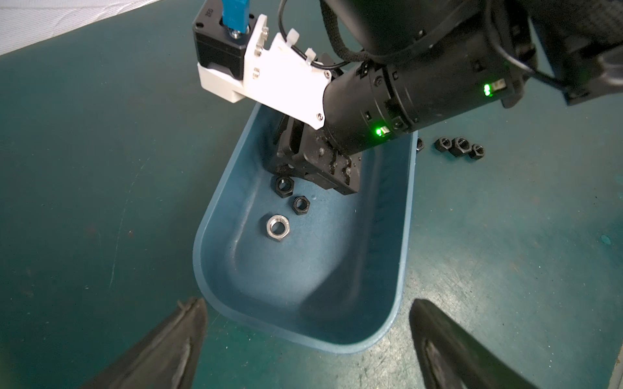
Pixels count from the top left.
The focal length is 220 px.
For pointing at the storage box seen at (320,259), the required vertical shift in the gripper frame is down.
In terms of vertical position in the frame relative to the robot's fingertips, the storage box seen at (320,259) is further up.
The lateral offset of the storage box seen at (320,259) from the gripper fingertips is 1.3 cm to the right.
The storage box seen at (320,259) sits 22.8 cm from the camera.
